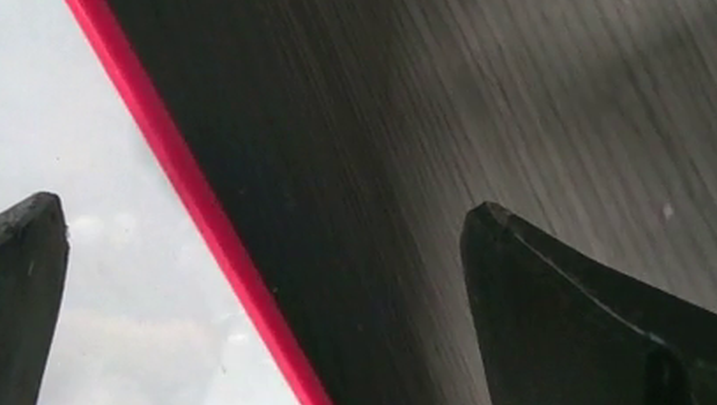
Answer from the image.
the spot at (536, 390) camera depth - 114 millimetres
the spot at (243, 224) distance from lens - 261 millimetres
camera proximity the spot at (517, 95) vs the spot at (34, 203) - The spot at (34, 203)
